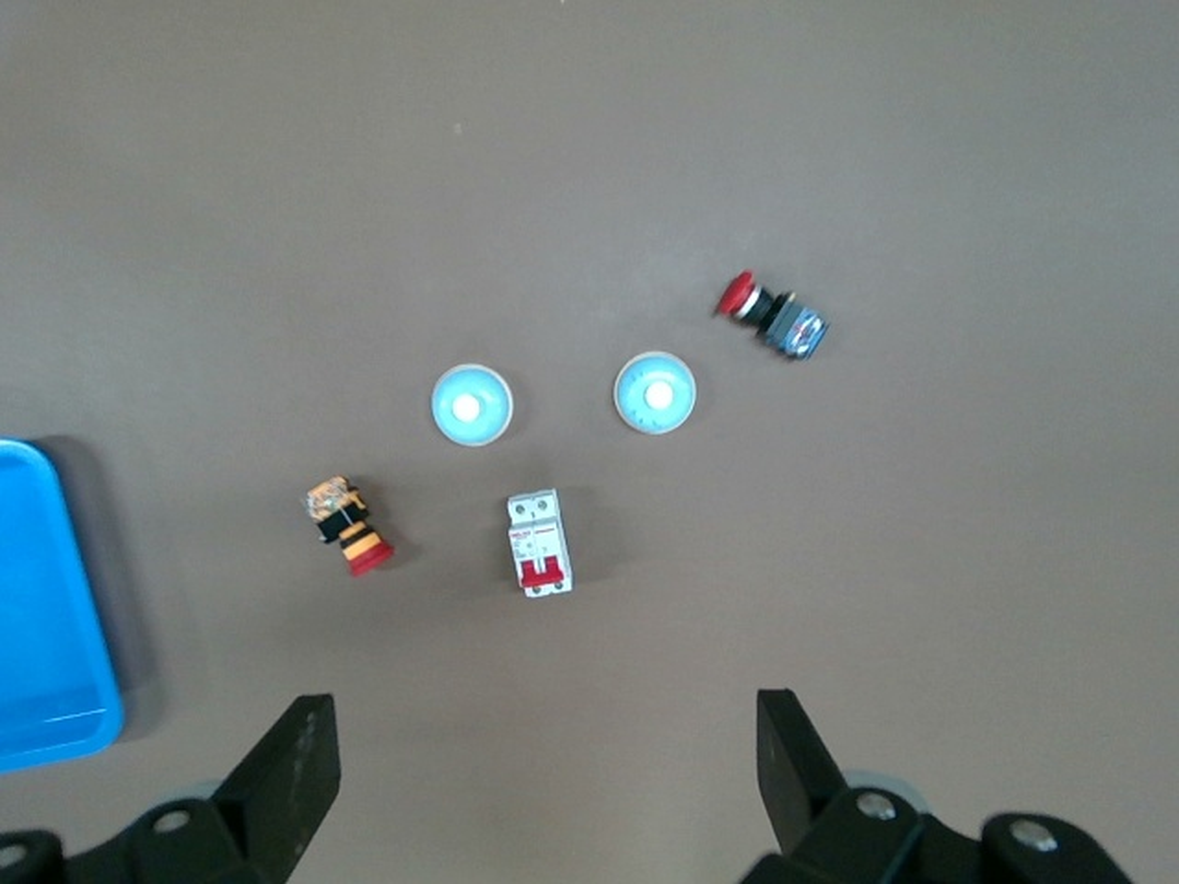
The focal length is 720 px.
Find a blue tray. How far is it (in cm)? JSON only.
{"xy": [59, 691], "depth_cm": 59.5}
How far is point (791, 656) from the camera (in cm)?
60.2
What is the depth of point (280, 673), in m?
0.599
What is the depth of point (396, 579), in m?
0.590
